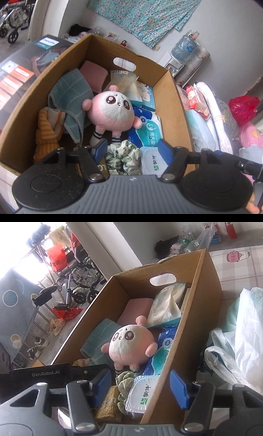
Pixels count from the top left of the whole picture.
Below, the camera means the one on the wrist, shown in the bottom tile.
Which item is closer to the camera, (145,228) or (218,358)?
(218,358)

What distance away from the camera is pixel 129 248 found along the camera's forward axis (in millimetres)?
1660

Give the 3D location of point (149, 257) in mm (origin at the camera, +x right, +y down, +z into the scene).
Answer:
(183, -763, 1847)

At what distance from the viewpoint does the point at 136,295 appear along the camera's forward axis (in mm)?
549

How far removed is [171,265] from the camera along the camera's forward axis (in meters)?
0.42

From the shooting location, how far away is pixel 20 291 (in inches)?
87.19

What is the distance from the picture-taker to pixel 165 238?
2.02 m

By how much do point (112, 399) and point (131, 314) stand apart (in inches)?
9.43

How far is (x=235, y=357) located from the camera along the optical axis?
167 mm

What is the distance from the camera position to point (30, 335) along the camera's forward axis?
2353 millimetres

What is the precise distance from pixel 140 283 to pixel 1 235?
8.970 ft

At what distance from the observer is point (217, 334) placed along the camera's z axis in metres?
0.21

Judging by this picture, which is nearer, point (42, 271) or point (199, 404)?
point (199, 404)

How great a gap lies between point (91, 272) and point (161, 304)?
1.85m

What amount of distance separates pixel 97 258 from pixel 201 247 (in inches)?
40.56

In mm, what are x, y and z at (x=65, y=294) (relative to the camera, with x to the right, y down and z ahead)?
(-738, -377, 1938)

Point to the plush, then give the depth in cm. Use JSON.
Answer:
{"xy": [130, 344], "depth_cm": 33.9}

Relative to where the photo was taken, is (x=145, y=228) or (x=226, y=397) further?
(x=145, y=228)
